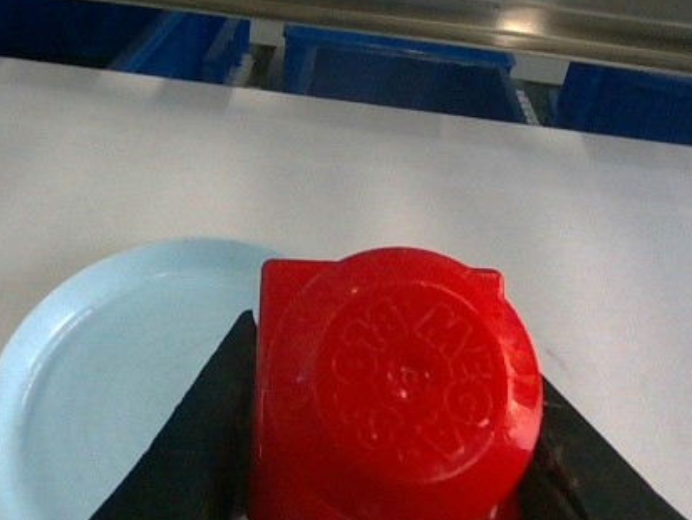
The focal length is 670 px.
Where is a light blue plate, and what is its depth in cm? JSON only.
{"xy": [101, 361], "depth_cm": 32.8}
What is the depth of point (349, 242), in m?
0.409
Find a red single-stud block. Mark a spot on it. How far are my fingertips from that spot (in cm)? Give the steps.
Where the fingertips would meet: pixel (362, 333), depth ≈ 10.1 cm
Red single-stud block: pixel (399, 408), depth ≈ 6.7 cm
Ahead = object depth - fingertip depth = 6.7 - 10.1 = -3.4 cm
Right of the fingertips ≈ 0.1 cm
Down from the fingertips ≈ 0.0 cm
Total distance = sqrt(ahead^2 + right^2 + down^2) = sqrt((-3.4)^2 + 0.1^2 + 0.0^2) = 3.4 cm
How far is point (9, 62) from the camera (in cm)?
52.8
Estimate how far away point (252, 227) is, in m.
0.410
